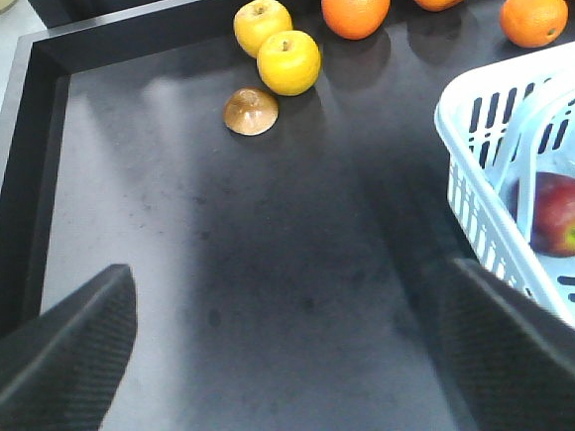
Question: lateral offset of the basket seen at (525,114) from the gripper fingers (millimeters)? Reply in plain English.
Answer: The side offset from the fingertips to the basket seen at (525,114) works out to 144 millimeters right.

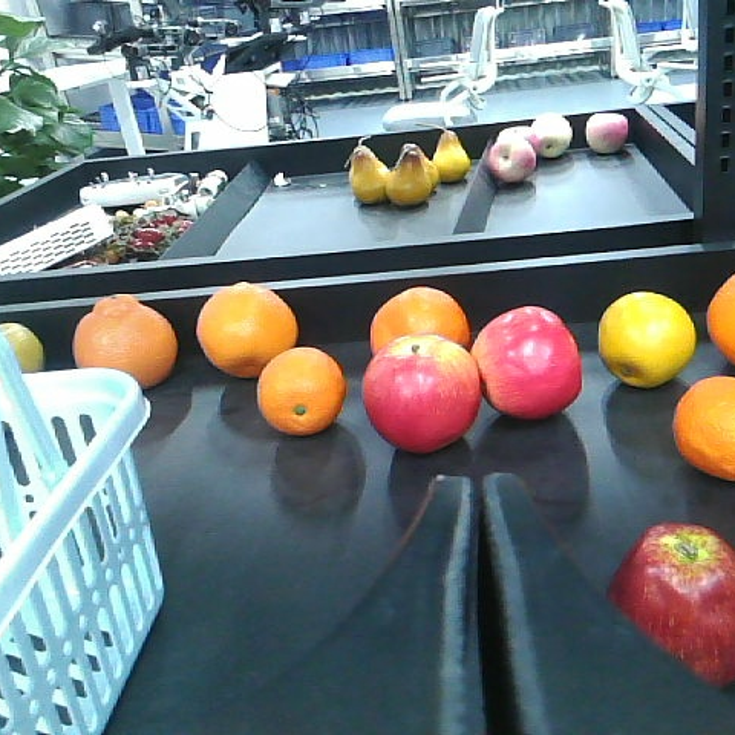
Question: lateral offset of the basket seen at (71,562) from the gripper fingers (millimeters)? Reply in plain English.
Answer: The side offset from the fingertips to the basket seen at (71,562) works out to 186 millimeters left.

